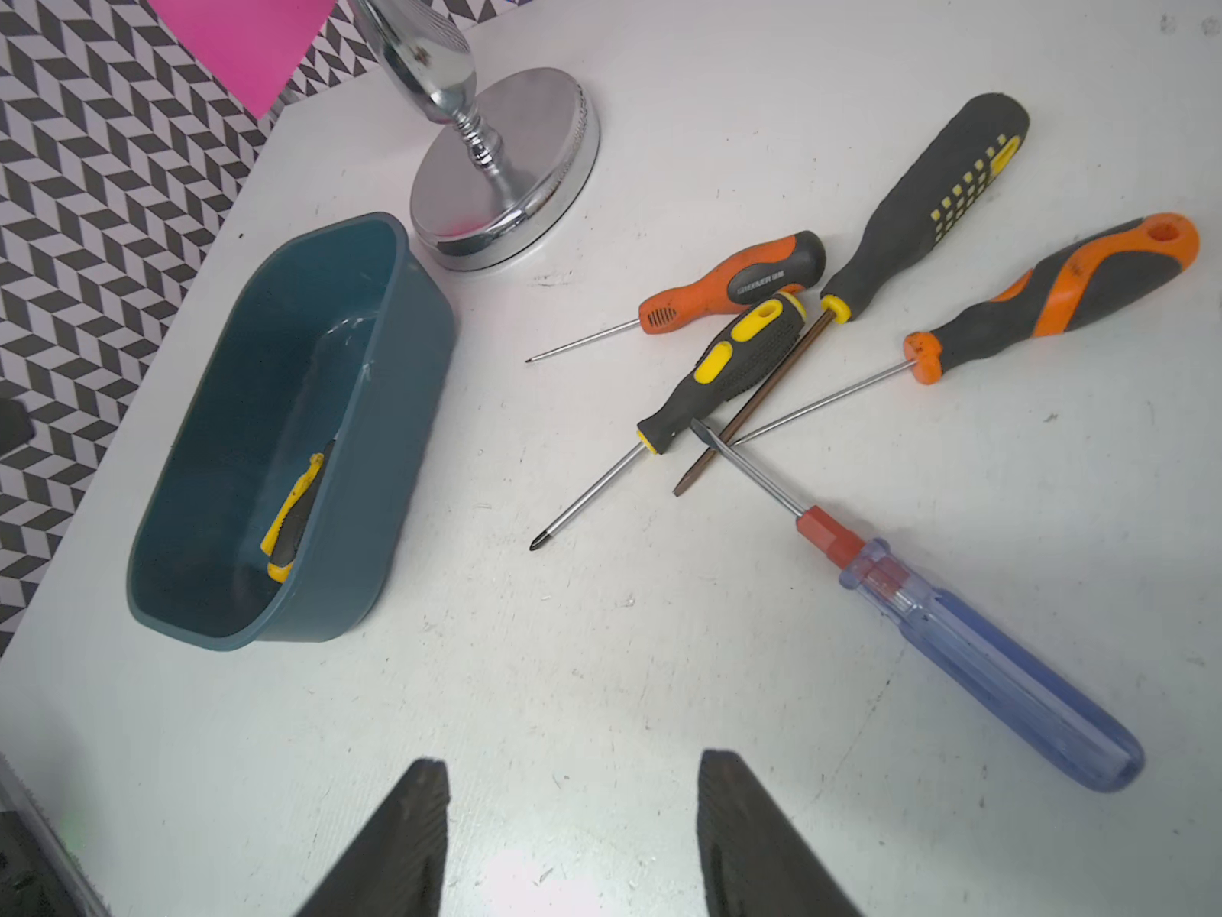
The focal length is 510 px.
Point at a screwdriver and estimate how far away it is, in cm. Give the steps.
Pixel: (764, 269)
Edges: (536, 354), (824, 251)
Apparent span = √((824 − 536)² + (354 − 251)²) = 306 px
True span ≈ 14.2 cm
Depth = focal length × true span ÷ apparent span = 510 × 14.2 ÷ 306 = 23.7 cm
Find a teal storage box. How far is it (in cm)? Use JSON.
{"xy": [331, 358], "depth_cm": 38.2}
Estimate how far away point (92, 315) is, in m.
0.511
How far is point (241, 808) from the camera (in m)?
0.279
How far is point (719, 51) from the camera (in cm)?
31.1
